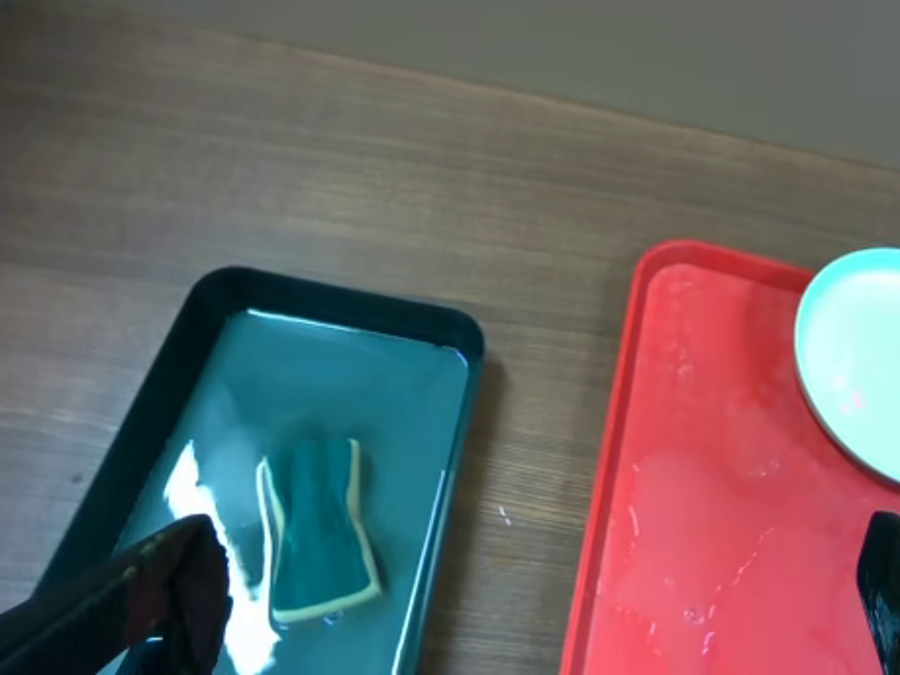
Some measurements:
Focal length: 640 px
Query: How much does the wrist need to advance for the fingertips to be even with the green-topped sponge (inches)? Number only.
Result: 6
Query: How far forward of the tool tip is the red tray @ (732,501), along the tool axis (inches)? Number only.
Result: 10
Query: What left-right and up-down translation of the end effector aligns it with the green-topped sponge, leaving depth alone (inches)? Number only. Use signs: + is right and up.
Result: -5, -8
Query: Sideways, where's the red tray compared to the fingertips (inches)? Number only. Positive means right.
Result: 5
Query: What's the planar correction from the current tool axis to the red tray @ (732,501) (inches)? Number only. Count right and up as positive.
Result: 5, -8
